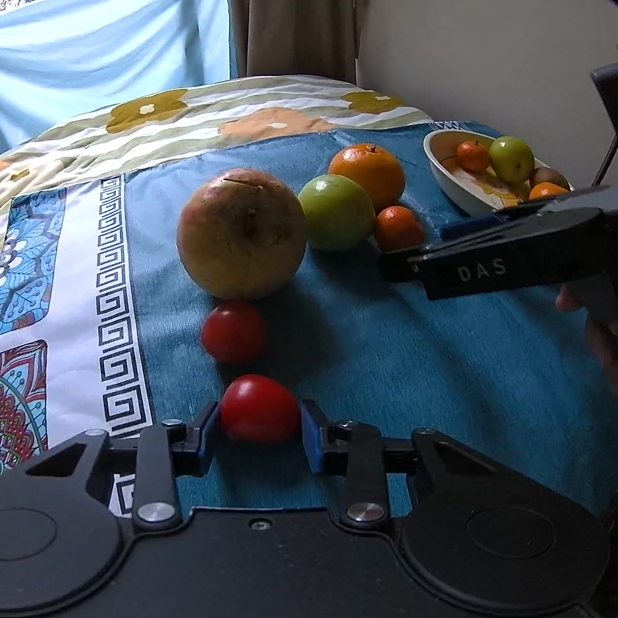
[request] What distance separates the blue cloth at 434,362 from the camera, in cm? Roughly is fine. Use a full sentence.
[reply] The estimated depth of the blue cloth at 434,362 from the camera is 18 cm.
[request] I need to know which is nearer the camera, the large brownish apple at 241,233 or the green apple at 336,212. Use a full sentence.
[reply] Of the large brownish apple at 241,233 and the green apple at 336,212, the shallower in depth is the large brownish apple.
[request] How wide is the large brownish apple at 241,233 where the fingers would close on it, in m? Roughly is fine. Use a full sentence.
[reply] To fit around the large brownish apple at 241,233, the fingers should spread 0.07 m.
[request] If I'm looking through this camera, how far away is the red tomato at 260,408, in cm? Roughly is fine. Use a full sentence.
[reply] In this image, the depth of the red tomato at 260,408 is roughly 14 cm.
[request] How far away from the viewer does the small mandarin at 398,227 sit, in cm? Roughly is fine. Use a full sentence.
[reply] The depth of the small mandarin at 398,227 is 21 cm.
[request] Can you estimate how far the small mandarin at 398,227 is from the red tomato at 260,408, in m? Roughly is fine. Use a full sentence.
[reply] Taking depth into account, the red tomato at 260,408 and the small mandarin at 398,227 are 0.15 m apart.
